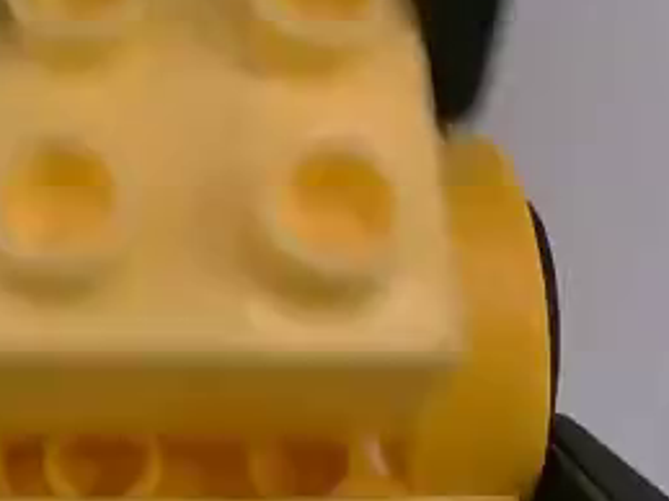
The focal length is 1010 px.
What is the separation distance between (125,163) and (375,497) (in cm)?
3.2

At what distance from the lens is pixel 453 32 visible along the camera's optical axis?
0.243 ft

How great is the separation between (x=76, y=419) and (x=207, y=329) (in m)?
0.014

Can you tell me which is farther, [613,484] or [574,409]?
[574,409]

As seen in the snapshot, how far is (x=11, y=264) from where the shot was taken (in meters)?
0.061

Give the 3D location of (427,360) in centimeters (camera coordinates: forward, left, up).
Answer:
(6.7, -0.6, -0.7)

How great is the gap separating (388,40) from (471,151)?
0.023 m

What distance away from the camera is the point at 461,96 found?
78 mm

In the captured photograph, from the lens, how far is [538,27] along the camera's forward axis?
142 mm

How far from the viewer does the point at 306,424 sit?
0.237 ft

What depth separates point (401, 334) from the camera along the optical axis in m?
0.065

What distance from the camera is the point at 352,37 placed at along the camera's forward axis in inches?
2.76

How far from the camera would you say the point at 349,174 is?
68mm

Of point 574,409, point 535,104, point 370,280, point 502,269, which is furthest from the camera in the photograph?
point 535,104

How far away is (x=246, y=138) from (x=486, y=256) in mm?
26

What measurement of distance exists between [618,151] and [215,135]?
77 mm

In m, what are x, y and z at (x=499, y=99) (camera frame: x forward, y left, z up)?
(0.135, -0.021, 0.020)

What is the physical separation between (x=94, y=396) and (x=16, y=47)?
2.5 centimetres

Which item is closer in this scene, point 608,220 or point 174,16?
point 174,16

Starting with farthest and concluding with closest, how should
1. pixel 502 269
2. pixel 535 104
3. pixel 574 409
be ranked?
pixel 535 104
pixel 574 409
pixel 502 269

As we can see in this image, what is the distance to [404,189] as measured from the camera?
0.226 ft

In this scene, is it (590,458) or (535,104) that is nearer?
(590,458)

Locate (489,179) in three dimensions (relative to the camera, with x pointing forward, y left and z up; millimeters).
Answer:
(91, -13, 6)
